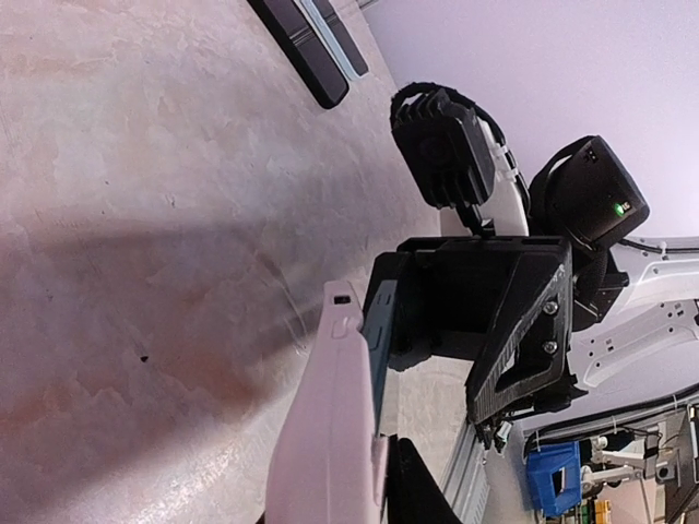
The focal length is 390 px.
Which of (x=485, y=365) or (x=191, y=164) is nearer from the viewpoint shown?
(x=485, y=365)

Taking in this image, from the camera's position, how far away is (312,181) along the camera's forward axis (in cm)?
29.6

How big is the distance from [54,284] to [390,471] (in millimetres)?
129

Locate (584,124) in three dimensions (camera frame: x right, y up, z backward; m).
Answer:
(0.427, 0.251, -0.584)

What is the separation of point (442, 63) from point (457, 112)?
63.4 centimetres

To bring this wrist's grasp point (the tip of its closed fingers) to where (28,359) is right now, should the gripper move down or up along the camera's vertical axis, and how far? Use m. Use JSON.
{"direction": "up", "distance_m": 0.018}

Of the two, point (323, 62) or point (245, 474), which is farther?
point (323, 62)

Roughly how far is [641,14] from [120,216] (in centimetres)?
85.4

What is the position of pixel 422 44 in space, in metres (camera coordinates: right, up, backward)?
(0.143, 0.439, -0.682)

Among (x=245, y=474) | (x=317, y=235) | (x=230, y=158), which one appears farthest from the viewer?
(x=317, y=235)

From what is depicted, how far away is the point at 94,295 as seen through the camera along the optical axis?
5.00 inches

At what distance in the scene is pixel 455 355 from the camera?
0.213 m

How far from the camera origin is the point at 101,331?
0.125 meters

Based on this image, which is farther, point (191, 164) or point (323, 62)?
point (323, 62)

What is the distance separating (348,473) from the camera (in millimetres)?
65

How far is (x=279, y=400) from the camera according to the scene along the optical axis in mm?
197

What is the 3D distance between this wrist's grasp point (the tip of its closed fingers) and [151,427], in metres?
0.089

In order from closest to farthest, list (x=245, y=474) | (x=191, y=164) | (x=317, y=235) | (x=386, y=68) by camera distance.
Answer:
1. (x=245, y=474)
2. (x=191, y=164)
3. (x=317, y=235)
4. (x=386, y=68)

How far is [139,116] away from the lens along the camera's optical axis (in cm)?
16.6

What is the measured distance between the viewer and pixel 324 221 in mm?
294

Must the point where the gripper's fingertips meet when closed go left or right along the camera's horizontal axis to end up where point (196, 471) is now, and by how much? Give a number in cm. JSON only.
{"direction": "left", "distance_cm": 6.7}

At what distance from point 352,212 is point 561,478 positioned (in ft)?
2.579

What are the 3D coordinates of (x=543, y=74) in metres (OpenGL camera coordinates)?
(0.357, 0.348, -0.596)

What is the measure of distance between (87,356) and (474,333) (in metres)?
0.184

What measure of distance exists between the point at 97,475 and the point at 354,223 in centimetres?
27.5

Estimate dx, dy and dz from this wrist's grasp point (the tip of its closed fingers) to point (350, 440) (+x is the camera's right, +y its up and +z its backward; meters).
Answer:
(-0.001, 0.015, 0.022)

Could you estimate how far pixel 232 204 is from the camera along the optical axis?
0.211 meters
